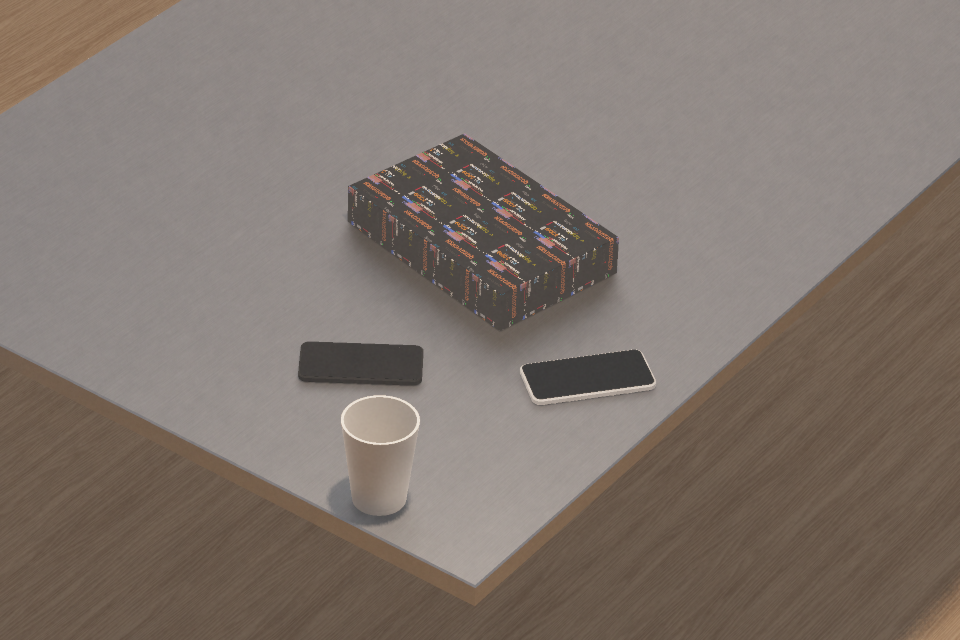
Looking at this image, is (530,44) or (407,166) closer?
(407,166)

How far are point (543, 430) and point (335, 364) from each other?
0.262 metres

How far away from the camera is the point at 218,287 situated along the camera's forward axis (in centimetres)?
405.7

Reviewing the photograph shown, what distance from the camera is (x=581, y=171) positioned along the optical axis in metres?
4.277

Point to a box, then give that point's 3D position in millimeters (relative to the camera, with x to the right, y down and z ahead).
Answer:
(483,231), at (4, -107, 4072)

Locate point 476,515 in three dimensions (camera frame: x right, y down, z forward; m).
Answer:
(-0.004, 0.216, 3.733)

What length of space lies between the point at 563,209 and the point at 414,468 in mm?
472

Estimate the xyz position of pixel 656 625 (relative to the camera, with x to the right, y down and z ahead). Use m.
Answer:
(0.253, 0.437, 4.837)

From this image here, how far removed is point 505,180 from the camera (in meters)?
4.160

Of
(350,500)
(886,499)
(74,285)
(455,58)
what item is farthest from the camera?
(886,499)

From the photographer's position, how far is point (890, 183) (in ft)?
14.031

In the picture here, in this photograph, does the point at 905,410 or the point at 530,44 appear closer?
the point at 530,44

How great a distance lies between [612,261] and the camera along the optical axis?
4086mm

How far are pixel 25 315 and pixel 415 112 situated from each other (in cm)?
64.4

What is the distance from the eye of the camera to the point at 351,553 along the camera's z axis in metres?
4.942

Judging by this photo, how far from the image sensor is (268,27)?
452.8 cm

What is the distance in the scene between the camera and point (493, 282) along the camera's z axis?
13.088ft

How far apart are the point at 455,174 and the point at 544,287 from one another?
0.754 feet
